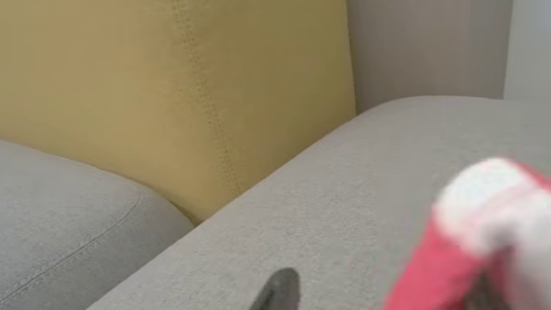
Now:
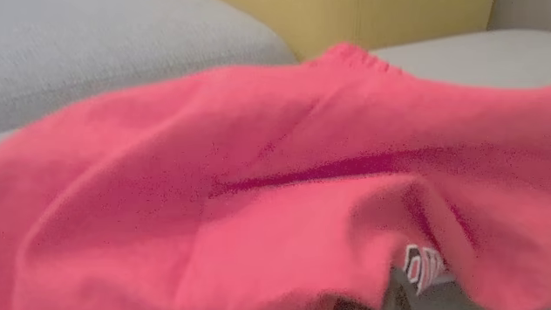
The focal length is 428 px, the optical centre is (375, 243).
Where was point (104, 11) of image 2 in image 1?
out of view
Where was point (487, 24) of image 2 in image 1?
[352, 95]
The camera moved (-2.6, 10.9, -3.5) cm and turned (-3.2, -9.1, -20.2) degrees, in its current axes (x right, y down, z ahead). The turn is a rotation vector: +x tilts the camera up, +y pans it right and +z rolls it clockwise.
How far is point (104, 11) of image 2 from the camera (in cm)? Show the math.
Match in image 1: out of view, so can't triangulate
Depth by eye ≈ 53.7 cm
